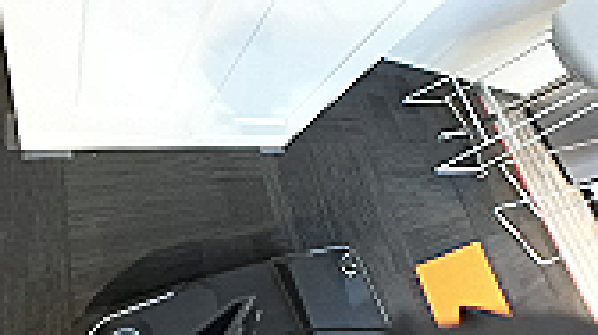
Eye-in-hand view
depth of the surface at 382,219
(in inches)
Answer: around 56.2 in
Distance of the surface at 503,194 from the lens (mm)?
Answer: around 2220 mm
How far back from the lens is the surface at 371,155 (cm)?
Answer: around 158.6 cm
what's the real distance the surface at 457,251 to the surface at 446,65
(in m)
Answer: around 1.341 m
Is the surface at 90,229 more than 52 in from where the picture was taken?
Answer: no
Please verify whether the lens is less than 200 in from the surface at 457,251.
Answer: yes
